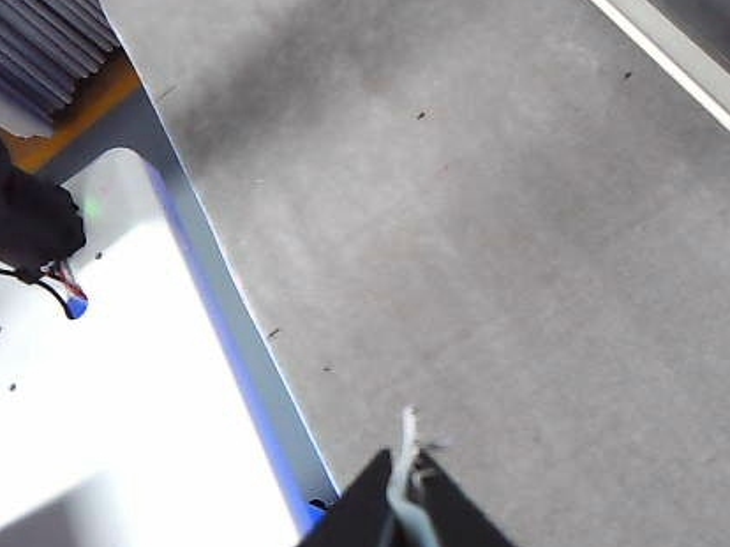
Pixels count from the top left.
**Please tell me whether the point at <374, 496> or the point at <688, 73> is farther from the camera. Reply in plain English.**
It would be the point at <688, 73>.

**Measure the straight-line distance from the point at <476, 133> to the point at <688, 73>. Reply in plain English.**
I'd say 0.126m.

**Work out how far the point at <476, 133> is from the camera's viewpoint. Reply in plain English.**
It's 0.459m away.

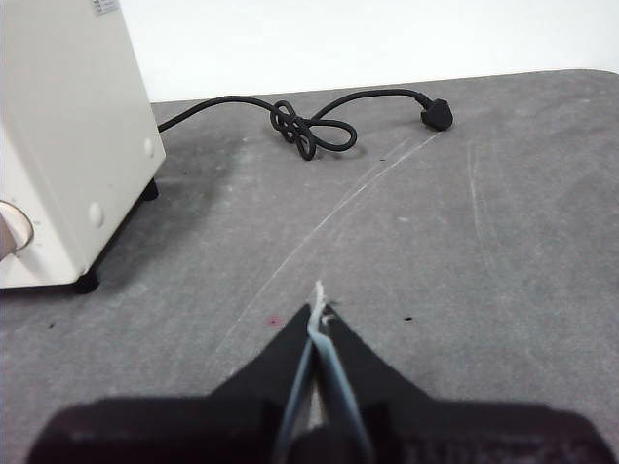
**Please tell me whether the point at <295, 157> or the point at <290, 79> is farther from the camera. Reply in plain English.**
It would be the point at <290, 79>.

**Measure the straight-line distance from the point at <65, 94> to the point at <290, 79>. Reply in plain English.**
I'd say 0.454m.

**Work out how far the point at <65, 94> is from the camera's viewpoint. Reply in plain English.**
It's 0.300m away.

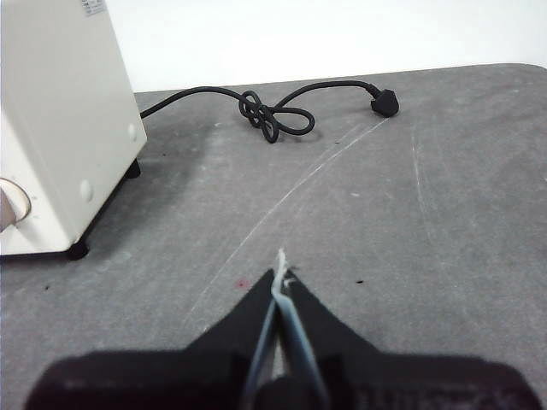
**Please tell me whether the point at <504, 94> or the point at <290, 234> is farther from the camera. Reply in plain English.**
It would be the point at <504, 94>.

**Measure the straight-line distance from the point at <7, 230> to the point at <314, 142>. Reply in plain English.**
I'd say 0.338m.

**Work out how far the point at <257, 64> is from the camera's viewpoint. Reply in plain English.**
It's 0.700m away.

